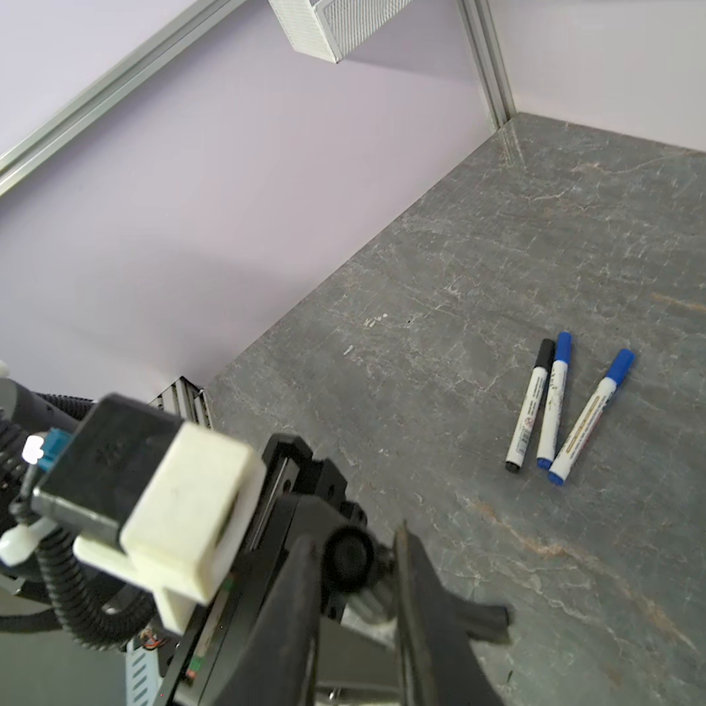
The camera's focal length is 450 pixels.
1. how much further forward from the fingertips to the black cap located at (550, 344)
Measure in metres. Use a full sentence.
The forward distance from the fingertips along the gripper's pointing direction to the black cap located at (550, 344) is 0.34 m.
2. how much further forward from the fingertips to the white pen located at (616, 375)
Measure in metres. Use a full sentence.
The forward distance from the fingertips along the gripper's pointing direction to the white pen located at (616, 375) is 0.28 m.
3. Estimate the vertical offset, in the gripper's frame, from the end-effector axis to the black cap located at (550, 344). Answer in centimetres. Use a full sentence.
The up/down move of the end effector in its own frame that lines it up with the black cap located at (550, 344) is 16 cm down.
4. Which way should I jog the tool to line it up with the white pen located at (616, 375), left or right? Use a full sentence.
To line up with the white pen located at (616, 375), the gripper must shift right.
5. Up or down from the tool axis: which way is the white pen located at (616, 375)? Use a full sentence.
In the gripper frame, the vertical direction toward the white pen located at (616, 375) is down.
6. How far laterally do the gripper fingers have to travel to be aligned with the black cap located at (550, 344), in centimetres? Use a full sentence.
I need to move sideways to line up with the black cap located at (550, 344), and the move is 21 cm to the right.
